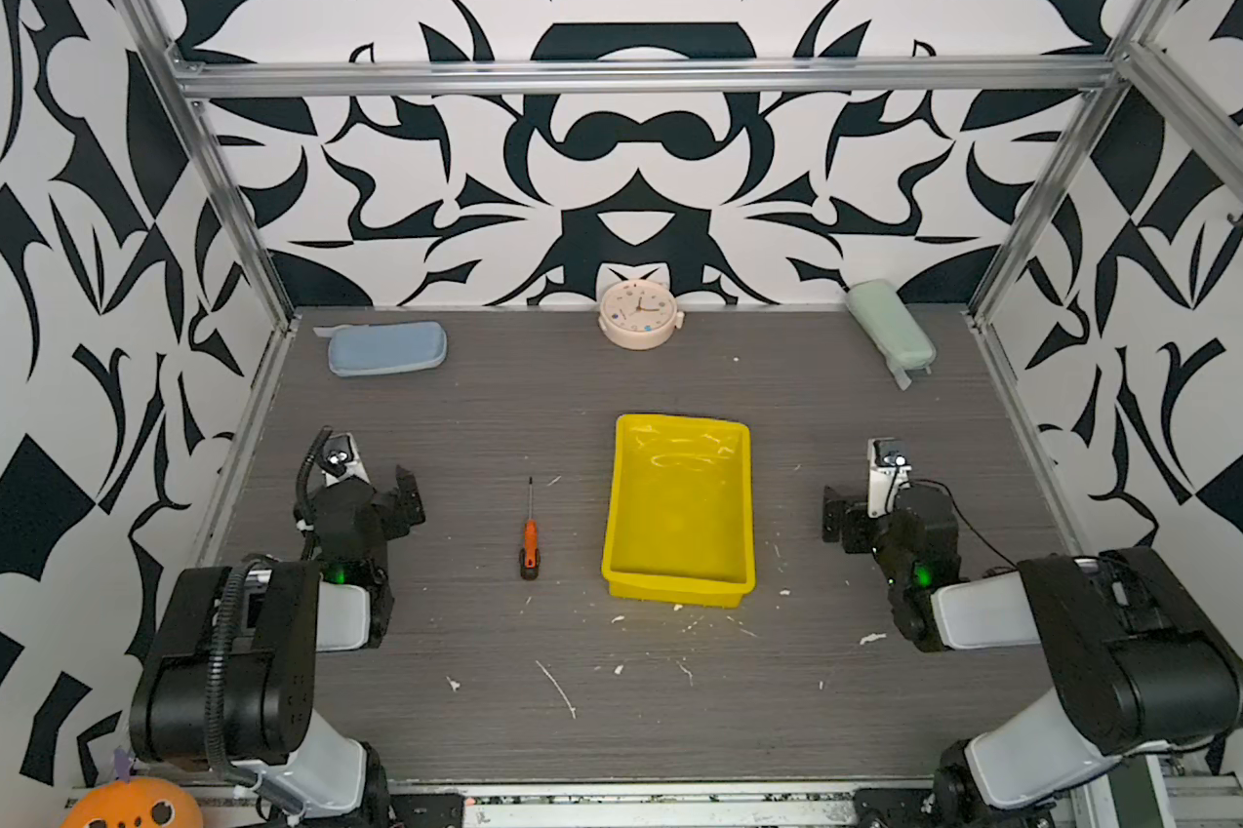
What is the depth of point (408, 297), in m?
1.267
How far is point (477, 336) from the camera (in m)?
1.207
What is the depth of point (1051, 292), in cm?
111.0
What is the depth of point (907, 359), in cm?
113.6
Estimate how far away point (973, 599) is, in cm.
65.2
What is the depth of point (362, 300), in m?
1.263
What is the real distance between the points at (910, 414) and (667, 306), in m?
0.406
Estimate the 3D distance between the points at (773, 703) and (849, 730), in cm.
8.6
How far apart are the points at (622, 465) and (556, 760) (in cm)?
35.1
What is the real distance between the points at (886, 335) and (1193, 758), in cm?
64.1
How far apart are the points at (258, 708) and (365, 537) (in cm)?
30.1
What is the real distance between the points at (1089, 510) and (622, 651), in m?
0.682
